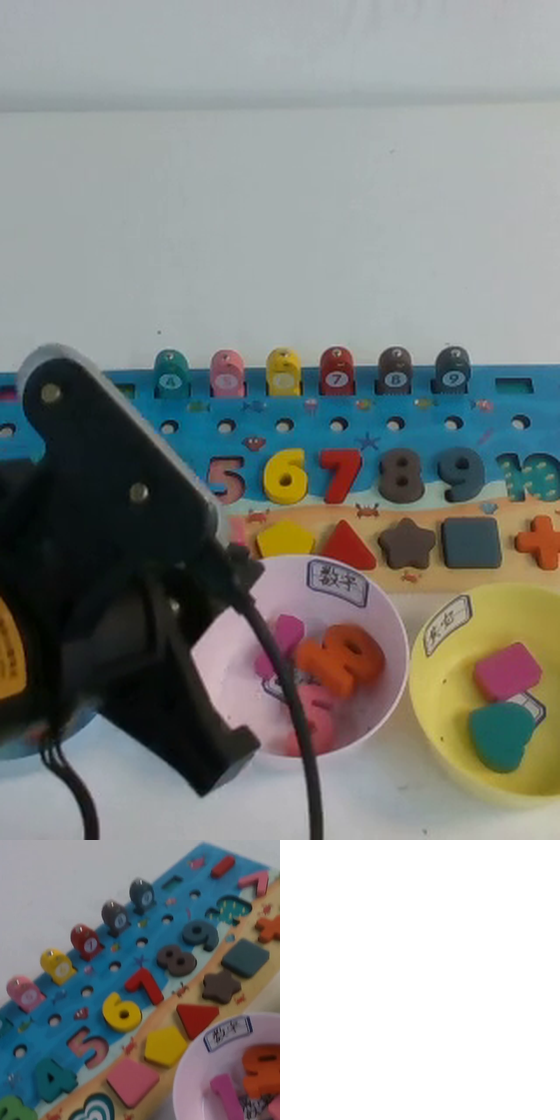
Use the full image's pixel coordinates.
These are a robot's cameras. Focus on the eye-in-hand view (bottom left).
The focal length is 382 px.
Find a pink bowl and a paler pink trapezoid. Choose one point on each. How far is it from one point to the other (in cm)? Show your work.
Pink bowl: at (189, 1092), depth ≈ 26.5 cm
Paler pink trapezoid: at (131, 1080), depth ≈ 29.3 cm
Difference in the image plane ≈ 4.4 cm
Depth difference = 29.3 - 26.5 = 2.8 cm
Straight-line distance = √(difference in the image plane² + depth difference²) = √(4.4² + 2.8²) = 5.2 cm
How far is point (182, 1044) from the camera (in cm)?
30.4
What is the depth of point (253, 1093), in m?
0.267
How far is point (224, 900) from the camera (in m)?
0.393
